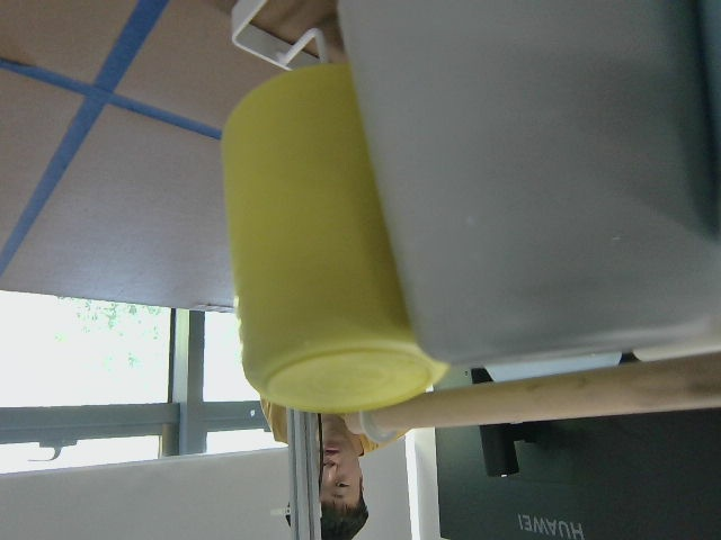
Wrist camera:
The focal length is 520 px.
Can you estimate how far point column 655, row 455 is from point column 551, row 190, in centimeters? Tell me briefly.

Just about 53.5 centimetres.

In this picture, how far from the camera is point column 118, row 477, in centimeters? Tell me briefly.

I'd estimate 158.2 centimetres.

How far from point column 105, row 293 is point column 118, row 477, in centimeters? Tell me briefly.

Just about 124.2 centimetres.

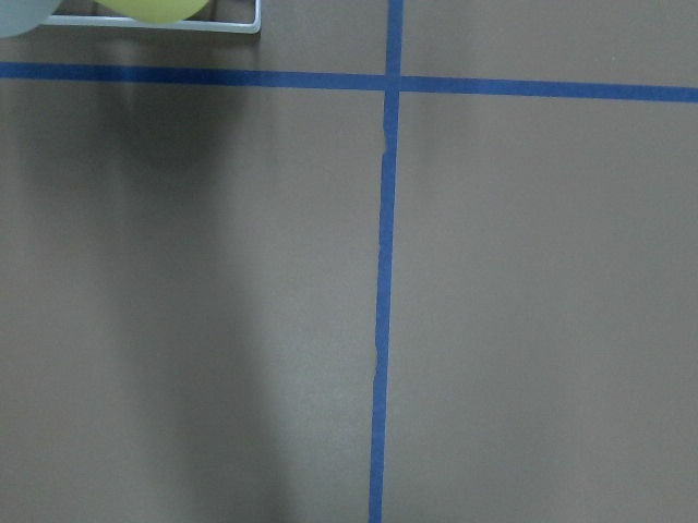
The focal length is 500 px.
Can you estimate how far point column 661, row 96 is from point column 477, row 123, in centimeters? Tell me briefly.

Just about 13.0 centimetres.

In this picture, how far from the camera is point column 661, row 96, in centimeters? Tell me briefly.

I'd estimate 34.6 centimetres.

How far from point column 628, row 267 is point column 168, row 312, in centimeters? Tell me briefly.

Just about 32.9 centimetres.

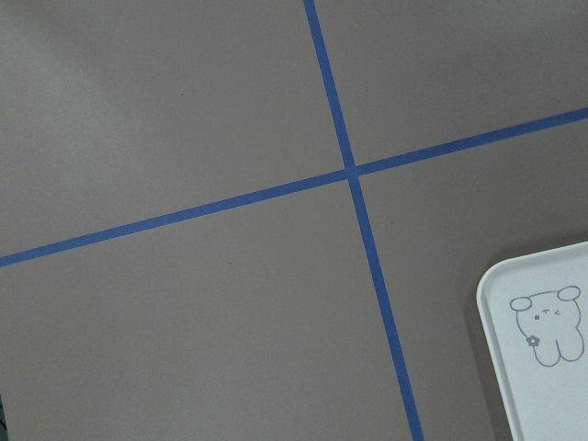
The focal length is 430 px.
Can you estimate how far point column 174, row 141 is from point column 507, row 358, in centimeters? Tell me briefly.

Just about 36.9 centimetres.

In this picture, how far from the camera is point column 265, row 240, in centimeters? Tell me briefly.

I'd estimate 40.7 centimetres.

How far from point column 265, row 240 is point column 161, row 344, in centimeters? Tell me briefly.

Just about 14.4 centimetres.

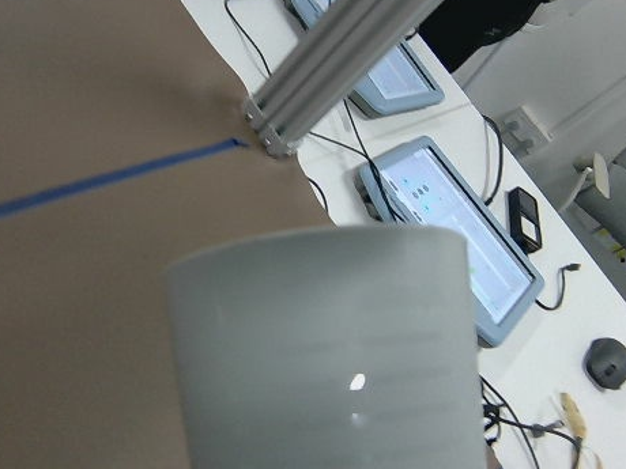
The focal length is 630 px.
Can you estimate how far point column 436, row 337 is from point column 255, row 53, in centimeters? Tell me briefly.

Just about 82.8 centimetres.

In this picture, how far from the camera is point column 433, row 389, in centimeters? Tell me briefly.

I'd estimate 11.9 centimetres.

How far from point column 63, row 11 is point column 555, row 151, in centimeters? Tell me briefly.

Just about 217.6 centimetres.

